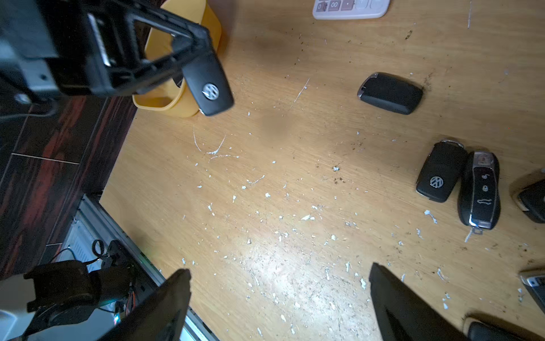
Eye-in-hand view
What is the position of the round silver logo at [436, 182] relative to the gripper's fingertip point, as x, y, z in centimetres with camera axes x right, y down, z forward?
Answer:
(18.2, -3.6, 12.2)
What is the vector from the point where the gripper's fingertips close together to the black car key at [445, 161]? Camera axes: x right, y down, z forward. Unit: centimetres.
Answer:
(19.2, -5.8, 12.1)
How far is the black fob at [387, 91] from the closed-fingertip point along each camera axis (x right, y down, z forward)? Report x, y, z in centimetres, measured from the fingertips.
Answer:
(14.8, -14.7, 15.9)
